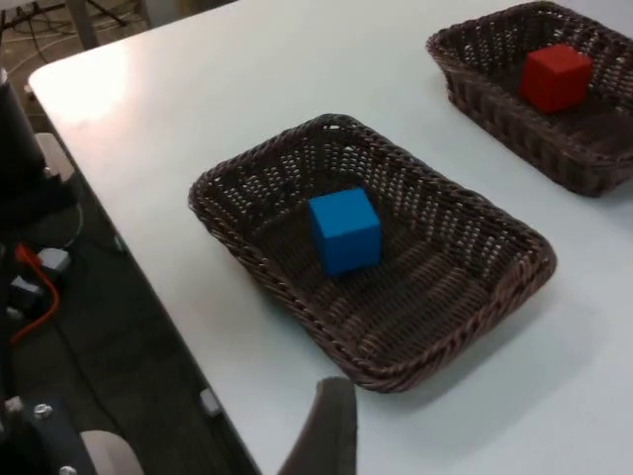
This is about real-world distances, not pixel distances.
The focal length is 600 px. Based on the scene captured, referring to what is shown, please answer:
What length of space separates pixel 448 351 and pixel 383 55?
528mm

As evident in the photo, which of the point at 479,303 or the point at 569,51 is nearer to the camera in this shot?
the point at 479,303

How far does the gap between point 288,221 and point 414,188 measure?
0.127m

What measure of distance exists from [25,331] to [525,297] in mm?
1443

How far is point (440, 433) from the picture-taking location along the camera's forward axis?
430mm

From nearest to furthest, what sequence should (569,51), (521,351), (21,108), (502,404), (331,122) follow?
1. (502,404)
2. (521,351)
3. (21,108)
4. (331,122)
5. (569,51)

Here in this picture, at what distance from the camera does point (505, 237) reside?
485 mm

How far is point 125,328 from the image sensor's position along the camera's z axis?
5.073ft

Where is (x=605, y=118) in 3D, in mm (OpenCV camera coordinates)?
(312, -147, 655)

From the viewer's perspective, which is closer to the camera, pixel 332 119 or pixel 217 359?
pixel 217 359

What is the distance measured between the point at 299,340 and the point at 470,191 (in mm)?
192

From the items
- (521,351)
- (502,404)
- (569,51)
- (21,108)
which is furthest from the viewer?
(569,51)

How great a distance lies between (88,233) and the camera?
5.951 feet

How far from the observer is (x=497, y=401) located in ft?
1.462

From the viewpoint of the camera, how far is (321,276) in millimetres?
535

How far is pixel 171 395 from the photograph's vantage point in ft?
4.581

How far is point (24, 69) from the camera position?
2.553 meters

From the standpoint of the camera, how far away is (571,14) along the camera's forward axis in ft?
2.338

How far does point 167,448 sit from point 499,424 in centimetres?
102.2

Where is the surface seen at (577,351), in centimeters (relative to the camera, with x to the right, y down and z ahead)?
(20.3, 7.5, 47.1)

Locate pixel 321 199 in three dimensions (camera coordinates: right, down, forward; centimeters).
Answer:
(0.6, -4.8, 52.3)

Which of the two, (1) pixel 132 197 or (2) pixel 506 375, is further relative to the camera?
(1) pixel 132 197

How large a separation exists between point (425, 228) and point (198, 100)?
37.7 centimetres
